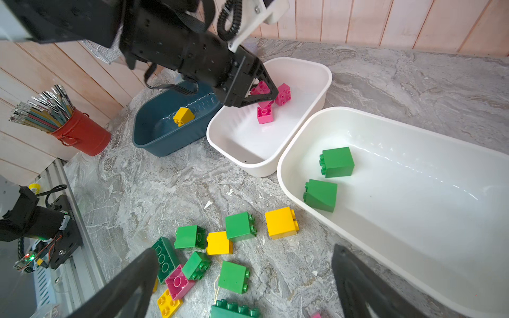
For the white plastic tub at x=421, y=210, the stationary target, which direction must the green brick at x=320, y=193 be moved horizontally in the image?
right

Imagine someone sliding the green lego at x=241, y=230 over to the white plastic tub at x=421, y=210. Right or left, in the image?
right

